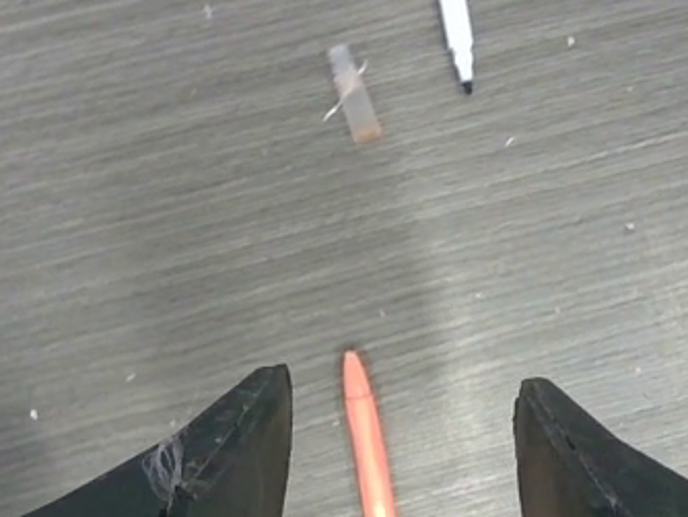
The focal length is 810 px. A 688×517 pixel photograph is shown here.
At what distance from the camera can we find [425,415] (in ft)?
0.954

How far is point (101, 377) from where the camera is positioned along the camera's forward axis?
11.55 inches

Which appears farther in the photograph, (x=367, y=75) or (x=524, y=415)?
(x=367, y=75)

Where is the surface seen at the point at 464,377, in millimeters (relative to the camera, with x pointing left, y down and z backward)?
(-44, 44, -290)

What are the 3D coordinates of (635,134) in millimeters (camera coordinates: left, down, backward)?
(-106, -45, -289)

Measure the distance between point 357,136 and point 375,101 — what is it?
0.015 metres

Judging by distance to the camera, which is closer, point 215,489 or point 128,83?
point 215,489

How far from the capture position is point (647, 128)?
289 millimetres

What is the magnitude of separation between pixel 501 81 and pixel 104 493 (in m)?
0.234

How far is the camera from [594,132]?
0.948 feet

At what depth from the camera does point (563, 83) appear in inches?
11.39

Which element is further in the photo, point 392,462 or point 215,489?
point 392,462

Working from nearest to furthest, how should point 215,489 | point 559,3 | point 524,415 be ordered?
point 215,489
point 524,415
point 559,3

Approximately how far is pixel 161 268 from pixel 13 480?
93 millimetres

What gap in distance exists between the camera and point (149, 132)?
0.293m

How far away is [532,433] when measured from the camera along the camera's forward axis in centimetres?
12.1

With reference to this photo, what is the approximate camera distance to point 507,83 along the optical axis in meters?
0.290

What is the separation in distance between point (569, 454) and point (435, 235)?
7.64 inches

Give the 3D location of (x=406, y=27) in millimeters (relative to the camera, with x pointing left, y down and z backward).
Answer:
(-23, -82, -290)

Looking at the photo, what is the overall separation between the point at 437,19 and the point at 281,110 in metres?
0.065

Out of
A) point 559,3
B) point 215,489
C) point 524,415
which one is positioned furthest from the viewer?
point 559,3

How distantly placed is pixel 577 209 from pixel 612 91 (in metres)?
0.045

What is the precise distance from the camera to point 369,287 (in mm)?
291
